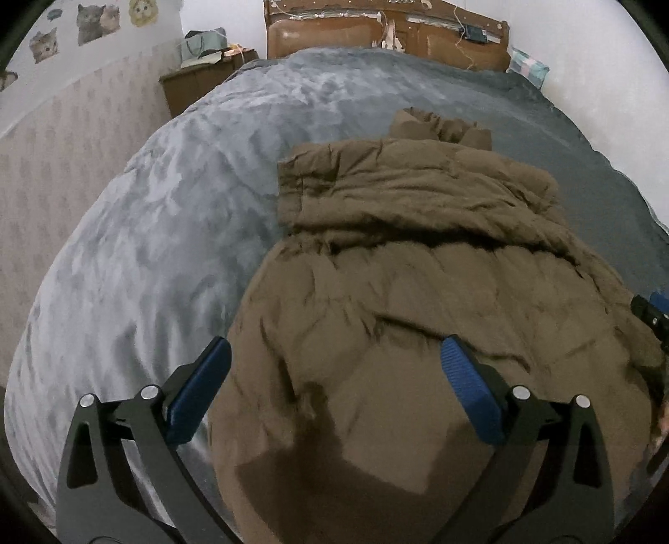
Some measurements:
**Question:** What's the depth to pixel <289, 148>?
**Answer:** 17.5 inches.

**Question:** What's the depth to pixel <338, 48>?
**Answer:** 43.8 inches.

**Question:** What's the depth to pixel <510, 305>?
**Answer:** 8.8 inches.

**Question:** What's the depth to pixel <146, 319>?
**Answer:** 9.0 inches.

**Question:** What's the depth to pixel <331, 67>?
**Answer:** 38.5 inches.

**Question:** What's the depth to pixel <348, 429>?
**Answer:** 5.7 inches.

